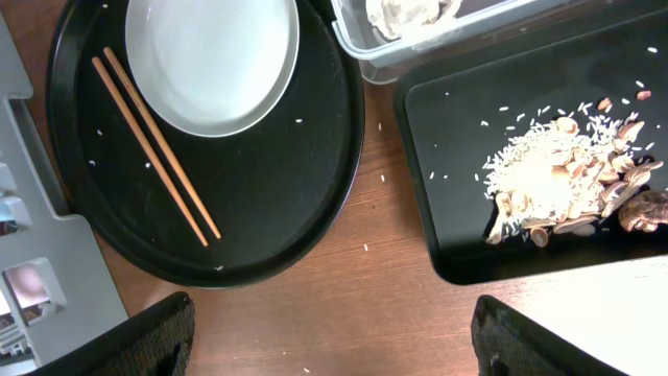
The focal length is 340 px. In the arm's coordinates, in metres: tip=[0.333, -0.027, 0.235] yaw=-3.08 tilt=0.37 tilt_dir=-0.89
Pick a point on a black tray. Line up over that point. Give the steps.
Black tray: pixel (272, 173)
Spot straight below the gripper: (387, 191)
Offset right in the image ≈ -0.116 m
Offset up in the image ≈ 0.015 m
Image right, in the arm's axes = (cos(yaw), sin(yaw)) = (cos(-3.08), sin(-3.08)) = (-0.998, -0.062)
Image up, in the arm's axes = (-sin(yaw), cos(yaw)) = (0.062, -0.998)
Move = offset right × image right + offset up × image up = -0.116 × (-0.998, -0.062) + 0.015 × (0.062, -0.998) = (0.117, -0.008) m
Target = tip + move = (0.333, -0.027) + (0.117, -0.008) = (0.450, -0.035) m
Distance to move = √(0.117² + (-0.008)²) = 0.117 m
Already lined up (within 0.02 m)? 0.117 ≥ 0.02, so no
